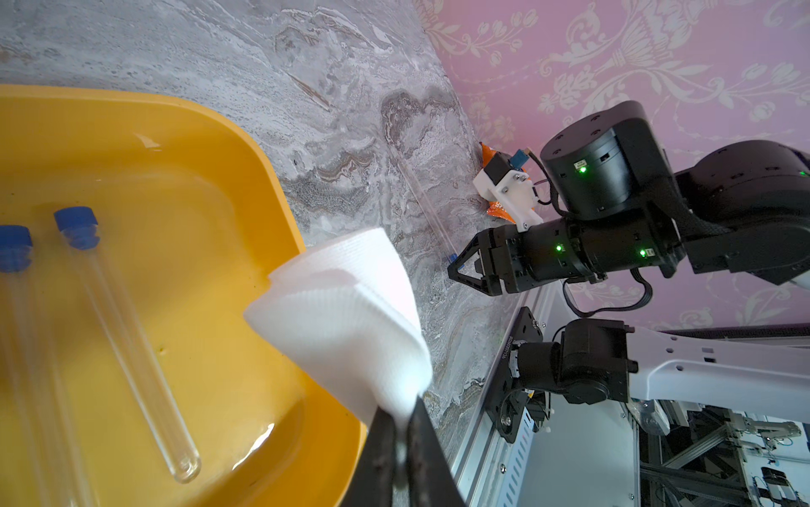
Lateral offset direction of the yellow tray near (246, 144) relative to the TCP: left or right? left
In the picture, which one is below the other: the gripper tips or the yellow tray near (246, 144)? the gripper tips
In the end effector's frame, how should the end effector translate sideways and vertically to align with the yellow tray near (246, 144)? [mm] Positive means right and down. -100, -62
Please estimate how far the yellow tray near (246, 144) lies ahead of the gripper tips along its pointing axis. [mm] 129
